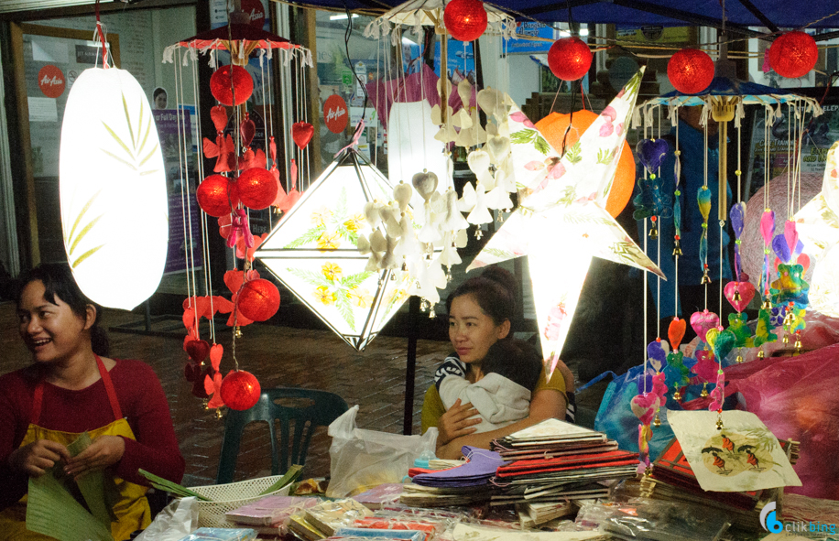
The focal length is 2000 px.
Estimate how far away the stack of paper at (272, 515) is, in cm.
387.3
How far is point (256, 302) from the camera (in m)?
3.799
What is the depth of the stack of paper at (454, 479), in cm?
388.7
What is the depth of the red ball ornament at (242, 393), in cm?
382.7
